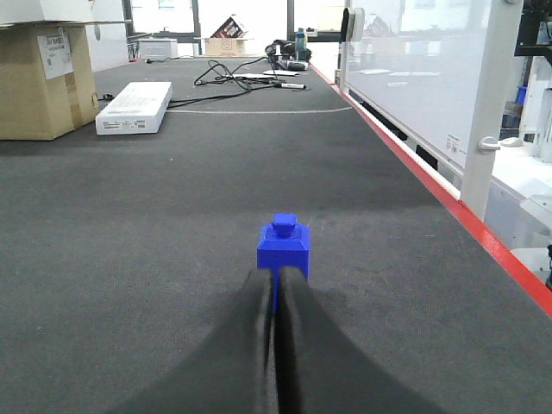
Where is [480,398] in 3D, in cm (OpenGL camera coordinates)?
(15.4, -15.5, -32.2)

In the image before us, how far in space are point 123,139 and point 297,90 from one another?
89.3 cm

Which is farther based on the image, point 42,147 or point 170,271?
point 42,147

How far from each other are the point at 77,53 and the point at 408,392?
47.02 inches

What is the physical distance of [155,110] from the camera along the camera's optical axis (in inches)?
42.81

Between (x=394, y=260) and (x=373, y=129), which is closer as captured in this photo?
(x=394, y=260)

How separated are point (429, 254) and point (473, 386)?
0.200 meters

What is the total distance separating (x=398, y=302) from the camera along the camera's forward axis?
1.405 ft

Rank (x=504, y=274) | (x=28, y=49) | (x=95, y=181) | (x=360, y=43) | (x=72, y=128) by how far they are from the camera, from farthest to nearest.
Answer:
(x=360, y=43)
(x=72, y=128)
(x=28, y=49)
(x=95, y=181)
(x=504, y=274)

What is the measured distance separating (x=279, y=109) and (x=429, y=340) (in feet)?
3.514

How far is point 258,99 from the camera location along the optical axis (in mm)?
1535

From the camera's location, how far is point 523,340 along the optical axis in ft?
1.238

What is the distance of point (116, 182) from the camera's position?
744 millimetres

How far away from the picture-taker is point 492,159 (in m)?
0.631

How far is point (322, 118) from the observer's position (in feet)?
4.051

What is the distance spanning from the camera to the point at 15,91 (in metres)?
0.952

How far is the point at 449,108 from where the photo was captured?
742 mm

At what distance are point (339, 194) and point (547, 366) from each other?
39.0cm

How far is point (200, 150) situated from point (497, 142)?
1.886 feet

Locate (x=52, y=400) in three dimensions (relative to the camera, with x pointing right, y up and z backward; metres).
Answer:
(-0.165, -0.155, -0.317)

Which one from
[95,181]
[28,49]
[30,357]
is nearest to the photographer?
[30,357]

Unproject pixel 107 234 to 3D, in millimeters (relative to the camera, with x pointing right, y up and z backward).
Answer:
(-221, -56, -562)

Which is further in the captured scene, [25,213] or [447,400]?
[25,213]
